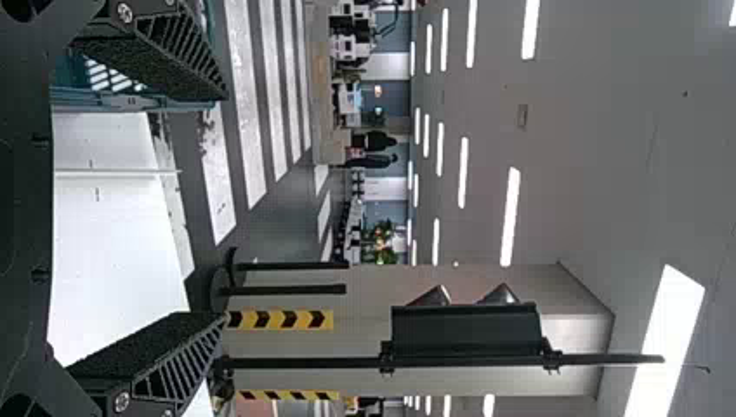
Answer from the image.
[request] The point at (325, 49) to the point at (242, 167), how far?
1) 4.47 meters 2) 2.28 meters
[reply] 1
[request] Which one is farther, camera-wise: the point at (233, 393) or the point at (368, 87)?
1) the point at (368, 87) 2) the point at (233, 393)
[reply] 1
[request] Say the depth of the point at (269, 37).
1) 1.83 meters 2) 0.84 meters 3) 8.56 meters 4) 3.96 meters
[reply] 4
[request] How much deeper does the point at (249, 113) sit in the image than the point at (285, 315)?
1) 0.34 meters 2) 0.08 meters 3) 0.69 meters 4) 0.17 meters
[reply] 3
[request] Looking at this photo, is the point at (325, 49) or the point at (242, 167) farther from where the picture was taken?
1) the point at (242, 167) 2) the point at (325, 49)
[reply] 2
[request] Measure the point at (285, 315) to the point at (233, 393), straight line.
1) 0.68 meters 2) 1.12 meters
[reply] 1
